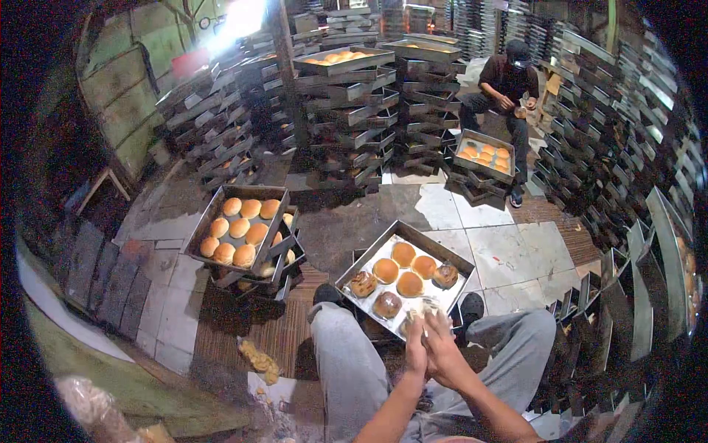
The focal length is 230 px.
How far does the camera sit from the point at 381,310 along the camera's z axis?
0.776m

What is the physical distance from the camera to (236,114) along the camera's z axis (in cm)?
115.8

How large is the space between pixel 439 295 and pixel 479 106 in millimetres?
1471

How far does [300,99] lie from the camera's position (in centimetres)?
122.5

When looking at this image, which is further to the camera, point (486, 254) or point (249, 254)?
point (486, 254)

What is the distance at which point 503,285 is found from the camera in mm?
999

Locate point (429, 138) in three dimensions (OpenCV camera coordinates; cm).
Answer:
(43.2, -54.6, 135.8)

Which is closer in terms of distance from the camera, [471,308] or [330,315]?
[330,315]

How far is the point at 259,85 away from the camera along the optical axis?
1264 mm

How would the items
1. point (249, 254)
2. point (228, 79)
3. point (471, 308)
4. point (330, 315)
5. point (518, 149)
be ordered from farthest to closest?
point (518, 149)
point (228, 79)
point (471, 308)
point (249, 254)
point (330, 315)

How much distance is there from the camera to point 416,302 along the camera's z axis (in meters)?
0.485

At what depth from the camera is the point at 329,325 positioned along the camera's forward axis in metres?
0.469

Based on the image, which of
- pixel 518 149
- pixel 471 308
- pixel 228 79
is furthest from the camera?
pixel 518 149

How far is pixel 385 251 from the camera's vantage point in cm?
96.7

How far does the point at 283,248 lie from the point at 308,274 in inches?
10.33

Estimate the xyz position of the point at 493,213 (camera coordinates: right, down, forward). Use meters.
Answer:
(0.828, -0.059, 1.278)

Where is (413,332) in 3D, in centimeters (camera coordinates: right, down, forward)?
(10.1, 22.3, 41.8)

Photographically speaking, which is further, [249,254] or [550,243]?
[550,243]

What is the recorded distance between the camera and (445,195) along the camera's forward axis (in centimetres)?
142.2

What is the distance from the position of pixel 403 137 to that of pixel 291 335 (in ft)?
4.081

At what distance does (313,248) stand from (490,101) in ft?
5.459

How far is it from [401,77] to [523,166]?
1038mm

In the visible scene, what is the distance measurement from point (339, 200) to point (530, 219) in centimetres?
128.2
